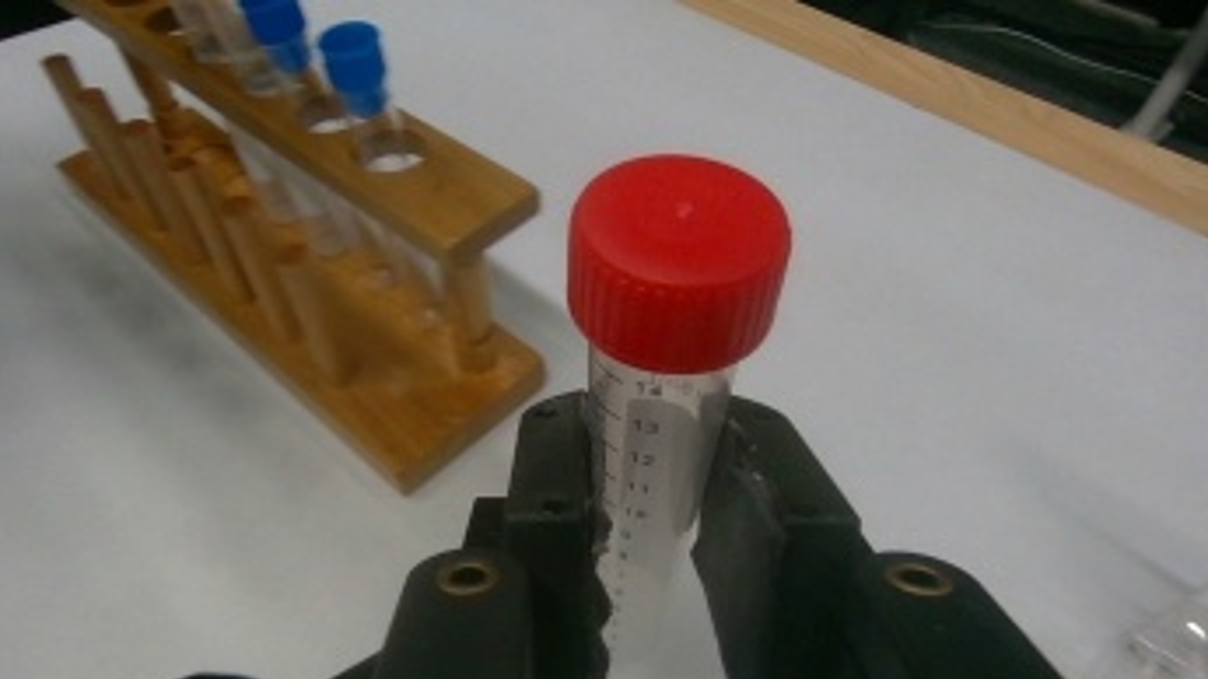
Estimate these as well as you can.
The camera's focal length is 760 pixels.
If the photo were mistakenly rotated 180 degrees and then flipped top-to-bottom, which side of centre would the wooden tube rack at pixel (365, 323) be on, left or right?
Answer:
right
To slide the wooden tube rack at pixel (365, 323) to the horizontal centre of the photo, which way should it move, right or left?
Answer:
right
